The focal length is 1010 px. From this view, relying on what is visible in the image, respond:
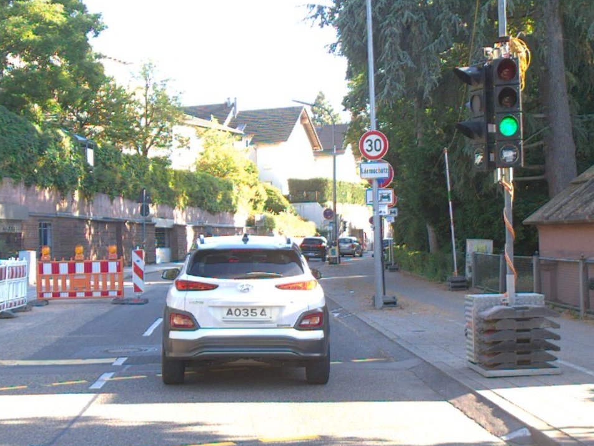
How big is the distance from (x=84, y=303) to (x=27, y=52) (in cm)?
1868

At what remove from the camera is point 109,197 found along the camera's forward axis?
51948 mm

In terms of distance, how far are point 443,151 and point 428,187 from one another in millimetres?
4212

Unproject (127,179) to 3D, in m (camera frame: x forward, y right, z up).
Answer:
(55.20, -9.34, 2.29)

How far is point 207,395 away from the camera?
10224mm

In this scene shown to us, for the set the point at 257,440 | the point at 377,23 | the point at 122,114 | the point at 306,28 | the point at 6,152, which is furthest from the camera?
the point at 122,114

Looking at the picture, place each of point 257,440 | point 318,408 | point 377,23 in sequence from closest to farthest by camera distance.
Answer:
1. point 257,440
2. point 318,408
3. point 377,23

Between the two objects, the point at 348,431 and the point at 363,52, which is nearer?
the point at 348,431

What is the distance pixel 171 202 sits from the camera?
215 ft

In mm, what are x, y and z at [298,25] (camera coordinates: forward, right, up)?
(29274, 50, 5440)

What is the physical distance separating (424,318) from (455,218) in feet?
40.3

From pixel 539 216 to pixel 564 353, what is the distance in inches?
415

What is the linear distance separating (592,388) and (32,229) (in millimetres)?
32978

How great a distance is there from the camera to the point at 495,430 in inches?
329

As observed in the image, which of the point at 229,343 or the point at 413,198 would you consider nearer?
the point at 229,343

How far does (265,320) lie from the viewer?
32.8 feet

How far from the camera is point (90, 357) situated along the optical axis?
13.7 m

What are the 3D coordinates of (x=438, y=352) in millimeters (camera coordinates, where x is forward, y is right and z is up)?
(13108, 1818, -1597)

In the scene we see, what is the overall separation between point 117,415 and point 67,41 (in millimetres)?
33992

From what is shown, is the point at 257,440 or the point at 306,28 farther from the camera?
the point at 306,28

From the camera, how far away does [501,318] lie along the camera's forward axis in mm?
10757

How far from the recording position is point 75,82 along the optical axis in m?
47.3

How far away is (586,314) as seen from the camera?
55.9 feet
